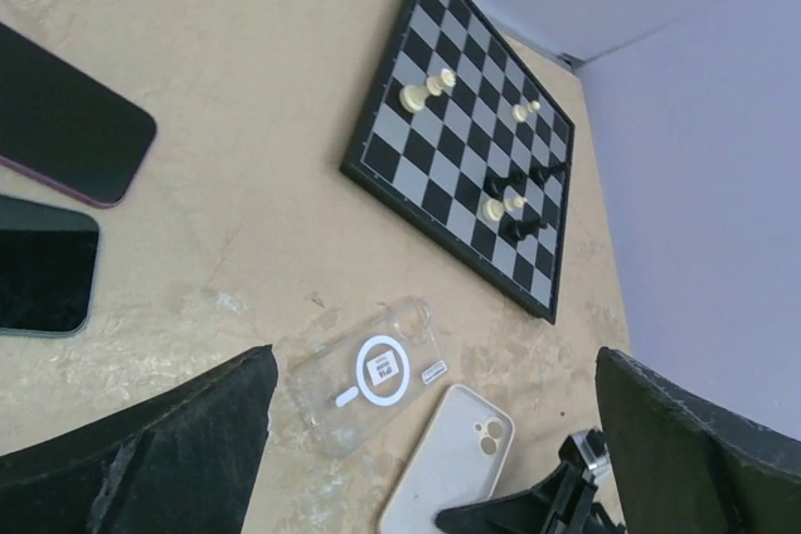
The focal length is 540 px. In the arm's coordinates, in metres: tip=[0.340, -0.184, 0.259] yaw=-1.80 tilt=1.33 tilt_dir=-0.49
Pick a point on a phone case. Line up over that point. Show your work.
Phone case: pixel (363, 372)
Going straight down, the gripper lands at: (127, 417)
Error right in the picture ≈ 0.159 m
Error up in the picture ≈ 0.047 m
Picture right, in the arm's axes = (cos(yaw), sin(yaw)) = (cos(-1.80), sin(-1.80)) = (-0.227, -0.974)
Picture up, in the arm's axes = (-sin(yaw), cos(yaw)) = (0.974, -0.227)
Move = error right · picture right + error up · picture up = 0.159 · (-0.227, -0.974) + 0.047 · (0.974, -0.227) = (0.010, -0.166) m
Target = tip + move = (0.340, -0.184) + (0.010, -0.166) = (0.350, -0.350) m
Distance to move = √(0.010² + (-0.166)²) = 0.166 m
Lined up before the move (within 0.02 m)? 0.166 ≥ 0.02, so no
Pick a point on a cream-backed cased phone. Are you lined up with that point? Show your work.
Cream-backed cased phone: pixel (445, 465)
Going straight down, the gripper lands at: (127, 417)
Error right in the picture ≈ 0.265 m
Error up in the picture ≈ -0.019 m
Picture right, in the arm's axes = (cos(yaw), sin(yaw)) = (cos(-1.80), sin(-1.80)) = (-0.227, -0.974)
Picture up, in the arm's axes = (-sin(yaw), cos(yaw)) = (0.974, -0.227)
Move = error right · picture right + error up · picture up = 0.265 · (-0.227, -0.974) + (-0.019) · (0.974, -0.227) = (-0.079, -0.254) m
Target = tip + move = (0.340, -0.184) + (-0.079, -0.254) = (0.261, -0.438) m
Distance to move = √((-0.079)² + (-0.254)²) = 0.266 m
Lined up (within 0.02 m)? 0.266 ≥ 0.02, so no
